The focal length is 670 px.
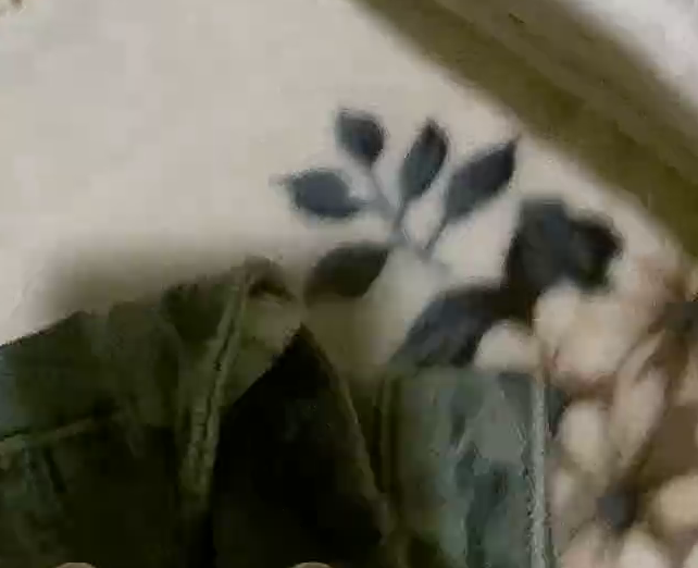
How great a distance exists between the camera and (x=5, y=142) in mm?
209

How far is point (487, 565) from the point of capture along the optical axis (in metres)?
0.144

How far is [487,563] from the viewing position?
0.472 ft

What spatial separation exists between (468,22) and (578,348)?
0.097 meters

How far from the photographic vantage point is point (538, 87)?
17.9 cm

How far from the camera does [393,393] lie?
0.522 feet

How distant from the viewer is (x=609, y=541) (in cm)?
14.8

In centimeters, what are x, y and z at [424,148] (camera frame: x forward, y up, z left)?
(18.1, 3.7, -2.2)

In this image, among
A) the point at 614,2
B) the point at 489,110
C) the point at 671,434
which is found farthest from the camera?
the point at 489,110

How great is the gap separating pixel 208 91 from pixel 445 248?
8.8 cm

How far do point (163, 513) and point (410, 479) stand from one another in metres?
0.063

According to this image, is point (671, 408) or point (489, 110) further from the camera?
point (489, 110)

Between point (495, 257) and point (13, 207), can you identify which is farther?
point (13, 207)

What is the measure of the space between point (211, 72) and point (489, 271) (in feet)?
0.344

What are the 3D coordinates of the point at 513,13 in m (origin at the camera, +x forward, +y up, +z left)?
(0.155, 0.066, -0.044)

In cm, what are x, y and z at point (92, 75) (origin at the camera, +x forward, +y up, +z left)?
(20.9, 7.2, 8.6)

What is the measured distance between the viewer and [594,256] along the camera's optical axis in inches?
6.53

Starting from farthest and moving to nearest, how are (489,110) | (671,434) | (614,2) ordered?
(489,110), (671,434), (614,2)

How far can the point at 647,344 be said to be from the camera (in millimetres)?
158

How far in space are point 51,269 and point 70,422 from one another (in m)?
0.052

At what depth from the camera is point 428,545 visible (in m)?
0.146

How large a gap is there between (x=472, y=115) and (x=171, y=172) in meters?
0.090
